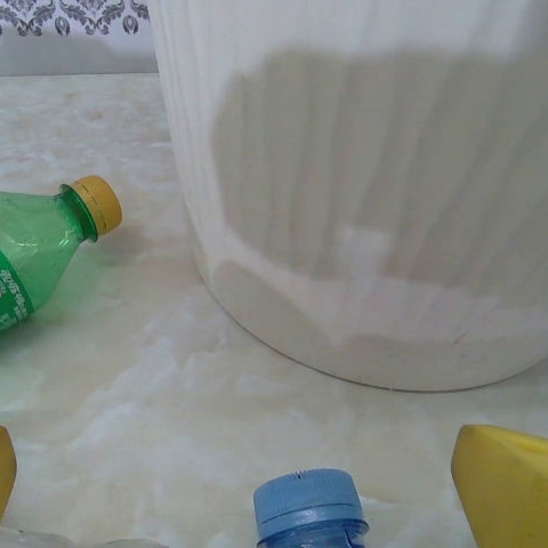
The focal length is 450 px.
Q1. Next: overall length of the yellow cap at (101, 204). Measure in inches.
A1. around 1.1in

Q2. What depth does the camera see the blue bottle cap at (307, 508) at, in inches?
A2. around 4.9in

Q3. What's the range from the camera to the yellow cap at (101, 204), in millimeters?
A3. around 219mm

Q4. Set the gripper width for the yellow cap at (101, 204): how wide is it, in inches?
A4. around 0.6in

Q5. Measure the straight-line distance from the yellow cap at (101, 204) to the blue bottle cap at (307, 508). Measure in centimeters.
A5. around 16.2cm

